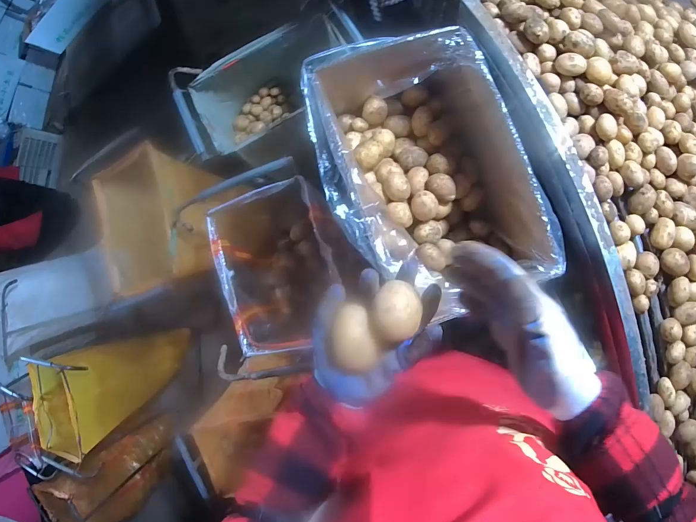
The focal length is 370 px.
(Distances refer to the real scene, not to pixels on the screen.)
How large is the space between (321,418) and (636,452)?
1.022 ft

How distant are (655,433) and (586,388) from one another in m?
0.097

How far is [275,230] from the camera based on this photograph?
1.133m

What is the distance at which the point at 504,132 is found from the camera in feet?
1.578

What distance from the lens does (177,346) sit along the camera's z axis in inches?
50.84

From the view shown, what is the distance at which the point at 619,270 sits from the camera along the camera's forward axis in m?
0.407

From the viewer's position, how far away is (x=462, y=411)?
1.178ft

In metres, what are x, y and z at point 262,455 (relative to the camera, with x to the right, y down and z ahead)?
(-0.097, 0.207, 0.348)

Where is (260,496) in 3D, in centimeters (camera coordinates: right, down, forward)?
(-9.9, 24.7, 32.5)

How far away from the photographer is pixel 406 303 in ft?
1.114

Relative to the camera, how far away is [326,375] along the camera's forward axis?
380 mm

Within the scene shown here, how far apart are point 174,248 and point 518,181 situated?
590mm

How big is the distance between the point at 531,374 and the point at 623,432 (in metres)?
0.102

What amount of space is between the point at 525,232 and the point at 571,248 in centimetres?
10.3

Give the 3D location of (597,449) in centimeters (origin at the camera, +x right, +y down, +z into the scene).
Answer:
(21.3, 15.2, 22.5)

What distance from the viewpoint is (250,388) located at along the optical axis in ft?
2.311

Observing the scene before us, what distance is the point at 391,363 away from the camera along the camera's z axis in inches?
14.48
